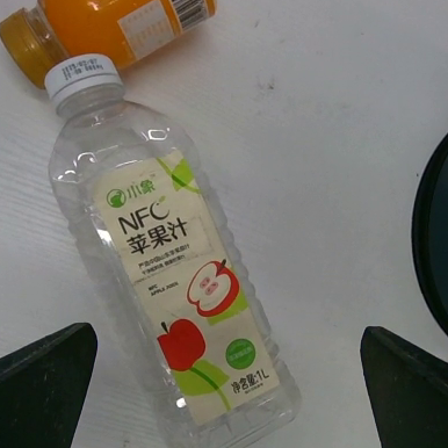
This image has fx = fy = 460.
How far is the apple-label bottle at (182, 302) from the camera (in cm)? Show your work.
True span ≈ 22.4 cm
Opposite edges: (75, 57), (244, 445)
Span in the image = sqrt((244 - 75)^2 + (445 - 57)^2) = 423 px
Distance from the camera = focal length * true span / span in the image = 460 * 22.4 / 423 = 24.4 cm
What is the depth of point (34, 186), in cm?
28.1
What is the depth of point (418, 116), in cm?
35.7
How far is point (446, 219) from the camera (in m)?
0.330
